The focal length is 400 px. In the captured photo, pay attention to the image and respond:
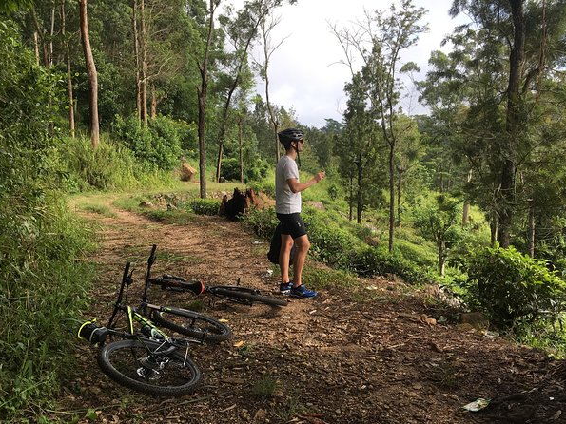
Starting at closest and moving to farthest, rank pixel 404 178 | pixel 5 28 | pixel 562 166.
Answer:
pixel 5 28, pixel 562 166, pixel 404 178

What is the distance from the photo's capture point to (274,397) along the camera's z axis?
2.64m

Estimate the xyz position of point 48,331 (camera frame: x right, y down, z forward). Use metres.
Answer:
(-1.71, 0.87, 2.96)

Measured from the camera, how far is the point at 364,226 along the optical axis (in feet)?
76.0

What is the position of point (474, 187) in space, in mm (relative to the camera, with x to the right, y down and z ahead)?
(6196, -786, 12803)

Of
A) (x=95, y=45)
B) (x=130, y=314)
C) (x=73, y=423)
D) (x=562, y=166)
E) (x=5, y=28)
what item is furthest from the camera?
(x=95, y=45)

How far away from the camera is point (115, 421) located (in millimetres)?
2312

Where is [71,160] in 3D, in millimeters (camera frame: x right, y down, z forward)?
(-7741, -1903, 14924)

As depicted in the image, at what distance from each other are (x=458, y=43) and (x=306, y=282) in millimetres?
15026

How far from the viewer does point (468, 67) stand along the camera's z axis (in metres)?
16.3

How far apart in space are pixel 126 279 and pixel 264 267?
3.32 m

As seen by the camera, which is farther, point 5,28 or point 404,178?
point 404,178

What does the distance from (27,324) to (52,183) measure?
3121 mm

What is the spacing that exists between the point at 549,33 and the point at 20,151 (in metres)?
14.3

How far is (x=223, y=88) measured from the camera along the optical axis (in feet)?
92.4

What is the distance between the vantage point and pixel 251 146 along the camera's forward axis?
33182 mm

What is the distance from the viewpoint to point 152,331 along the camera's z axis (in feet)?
9.56

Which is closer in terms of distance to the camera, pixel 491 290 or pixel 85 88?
pixel 491 290

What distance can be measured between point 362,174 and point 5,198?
877 inches

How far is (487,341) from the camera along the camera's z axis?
11.8 feet

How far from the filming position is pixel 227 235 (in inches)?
328

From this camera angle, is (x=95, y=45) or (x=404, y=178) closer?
(x=95, y=45)

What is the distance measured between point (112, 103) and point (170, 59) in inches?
169
